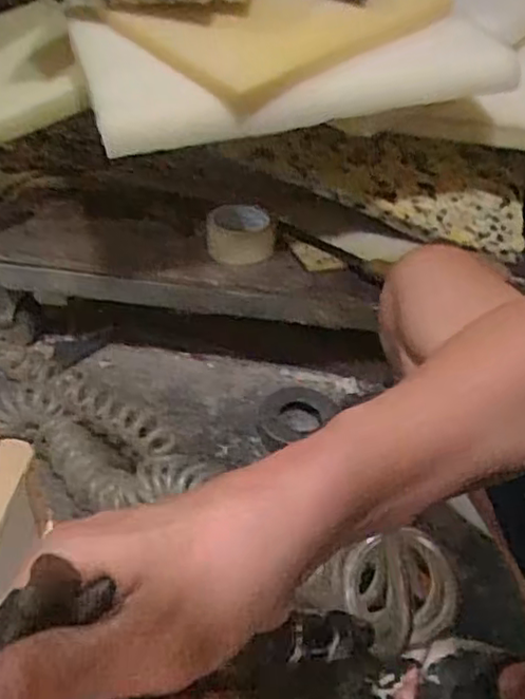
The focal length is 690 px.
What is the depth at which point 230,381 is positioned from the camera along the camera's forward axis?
3.424 feet

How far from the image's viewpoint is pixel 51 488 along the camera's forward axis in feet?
2.79

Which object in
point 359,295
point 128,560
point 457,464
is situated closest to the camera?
point 128,560

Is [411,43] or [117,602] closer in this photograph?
[117,602]

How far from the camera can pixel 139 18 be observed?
2.401 ft

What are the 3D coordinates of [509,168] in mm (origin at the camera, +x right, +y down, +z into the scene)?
(373, -274, 1032)

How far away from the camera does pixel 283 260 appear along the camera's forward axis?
94.5 cm

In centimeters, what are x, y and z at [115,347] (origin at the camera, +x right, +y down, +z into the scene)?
(-23.0, -0.3, 108.0)

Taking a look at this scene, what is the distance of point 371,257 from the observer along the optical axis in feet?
3.09

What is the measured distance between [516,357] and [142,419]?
65.3cm

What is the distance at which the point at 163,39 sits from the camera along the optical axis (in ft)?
2.45

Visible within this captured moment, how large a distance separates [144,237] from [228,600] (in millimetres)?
854

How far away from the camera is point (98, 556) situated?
8.72 inches

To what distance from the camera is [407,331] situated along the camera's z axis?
26.40 inches

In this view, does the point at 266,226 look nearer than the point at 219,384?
Yes

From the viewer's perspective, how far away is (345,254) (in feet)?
3.09

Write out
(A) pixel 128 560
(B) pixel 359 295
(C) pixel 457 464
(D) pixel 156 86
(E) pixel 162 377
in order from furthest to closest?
(E) pixel 162 377
(B) pixel 359 295
(D) pixel 156 86
(C) pixel 457 464
(A) pixel 128 560

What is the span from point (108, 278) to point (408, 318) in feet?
1.43

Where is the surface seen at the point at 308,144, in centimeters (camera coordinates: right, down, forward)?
(6.1, -27.1, 89.9)

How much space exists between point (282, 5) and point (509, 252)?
0.47 metres

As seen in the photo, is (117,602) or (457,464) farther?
(457,464)

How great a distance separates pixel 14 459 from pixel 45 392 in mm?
357

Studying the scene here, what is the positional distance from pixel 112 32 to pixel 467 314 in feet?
1.59
